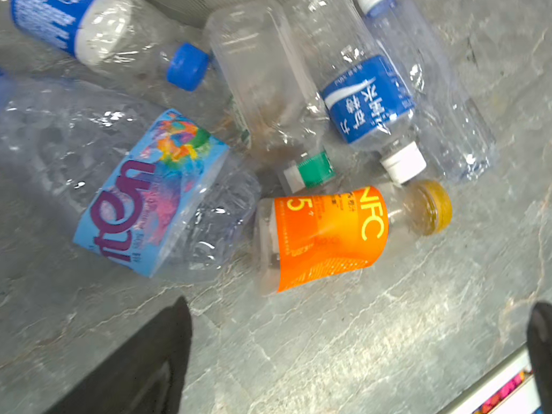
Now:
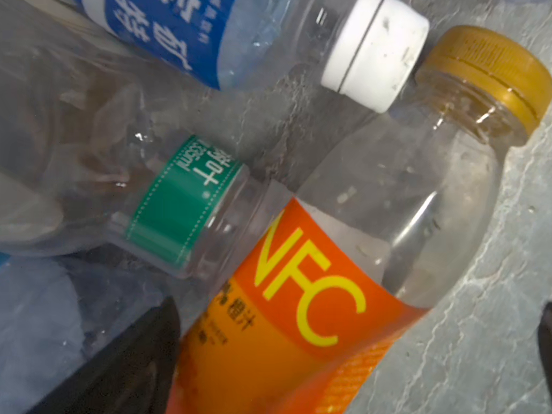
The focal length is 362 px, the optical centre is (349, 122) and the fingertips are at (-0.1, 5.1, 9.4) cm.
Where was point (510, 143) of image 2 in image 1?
[423, 233]
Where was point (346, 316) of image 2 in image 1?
[374, 234]
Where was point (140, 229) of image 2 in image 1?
[297, 170]
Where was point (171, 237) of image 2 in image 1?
[306, 179]
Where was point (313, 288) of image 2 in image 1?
[374, 217]
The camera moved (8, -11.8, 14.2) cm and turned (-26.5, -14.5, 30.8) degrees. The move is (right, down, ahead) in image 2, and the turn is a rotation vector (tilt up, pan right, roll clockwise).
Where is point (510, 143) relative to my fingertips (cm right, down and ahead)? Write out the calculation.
Match in image 1: (423, 233)
Lens distortion: small, but non-square pixels can throw off triangulation
Depth ≈ 11.0 cm
Right of the camera = (x - centre x) · depth / focal length = (510 - 349) · 11.0 / 362 = 4.9 cm
Down from the camera = (y - centre y) · depth / focal length = (143 - 122) · 11.0 / 362 = 0.6 cm
Offset = (right, down, depth) - fingertips = (4.9, 0.6, 11.0) - (-0.1, 5.1, 9.4) = (5.0, -4.5, 1.6) cm
Between the fingers? no
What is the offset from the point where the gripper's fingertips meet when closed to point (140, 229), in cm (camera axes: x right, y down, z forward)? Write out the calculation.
Match in image 1: (297, 170)
Lens distortion: small
With the camera's turn undone = (297, 170) rotated by (26.5, 14.5, -30.8) degrees = (373, 1)
Parallax in x = 373 - 140 = 233 px
Pixels from centre = 373 - 349 = 24 px
Depth = (focal length · move right - pixels from centre · move ahead) / parallax = (362 · 8 - 24 · 14.2) / 233 = (2896 - 340.8) / 233 = 2555.2 / 233 = 11.0 cm
Right of the camera ≈ -6.4 cm
Down from the camera ≈ 3.1 cm
Offset = (right, down, depth) - fingertips = (-6.4, 3.1, 11.0) - (-0.1, 5.1, 9.4) = (-6.3, -2.0, 1.6) cm
Between the fingers? no
